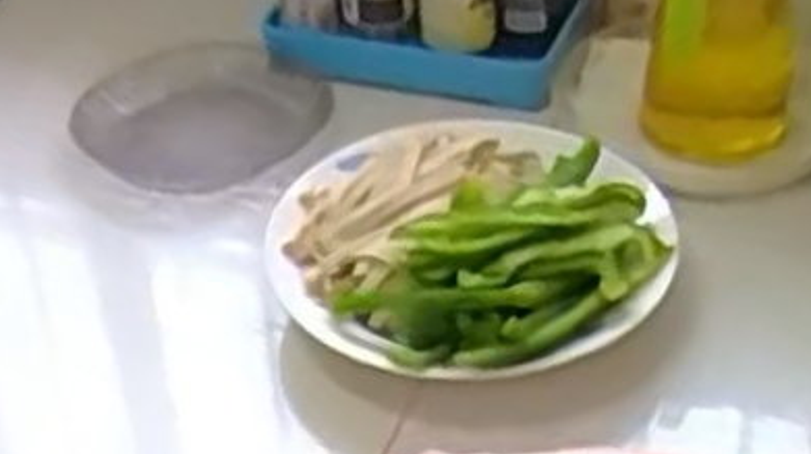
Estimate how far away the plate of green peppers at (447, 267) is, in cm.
76.0
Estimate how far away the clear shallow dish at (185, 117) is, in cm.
92.6
